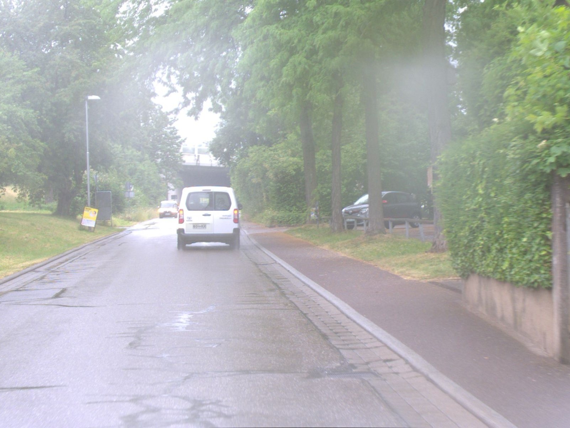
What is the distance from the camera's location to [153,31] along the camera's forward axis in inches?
1897

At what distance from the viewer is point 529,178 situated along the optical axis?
35.3ft

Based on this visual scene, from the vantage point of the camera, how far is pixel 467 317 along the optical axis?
13976mm

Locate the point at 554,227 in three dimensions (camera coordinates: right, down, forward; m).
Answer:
(2.32, 0.11, 10.46)

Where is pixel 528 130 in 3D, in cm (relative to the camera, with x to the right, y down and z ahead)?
(215, -73, 1073)

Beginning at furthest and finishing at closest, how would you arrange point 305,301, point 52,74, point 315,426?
point 52,74 → point 305,301 → point 315,426

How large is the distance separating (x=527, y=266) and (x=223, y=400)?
140 inches

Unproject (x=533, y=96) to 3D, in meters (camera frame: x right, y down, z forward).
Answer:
(2.54, -1.19, 12.42)

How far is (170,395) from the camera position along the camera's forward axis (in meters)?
9.39

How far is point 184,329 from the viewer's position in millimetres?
13629

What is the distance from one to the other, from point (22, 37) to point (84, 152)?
6657 millimetres

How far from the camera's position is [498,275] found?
13.0 metres

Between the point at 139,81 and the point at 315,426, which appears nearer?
the point at 315,426

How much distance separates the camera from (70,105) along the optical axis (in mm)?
61471

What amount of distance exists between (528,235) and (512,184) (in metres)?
0.67

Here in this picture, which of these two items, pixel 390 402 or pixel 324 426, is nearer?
pixel 324 426

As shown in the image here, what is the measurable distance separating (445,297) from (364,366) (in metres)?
5.37

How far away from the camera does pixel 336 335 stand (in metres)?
13.1

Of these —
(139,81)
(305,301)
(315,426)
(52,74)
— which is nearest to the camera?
(315,426)

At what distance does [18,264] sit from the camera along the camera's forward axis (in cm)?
2823

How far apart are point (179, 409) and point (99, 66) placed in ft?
177

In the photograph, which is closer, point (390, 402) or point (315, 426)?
point (315, 426)

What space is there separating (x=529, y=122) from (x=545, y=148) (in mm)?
357
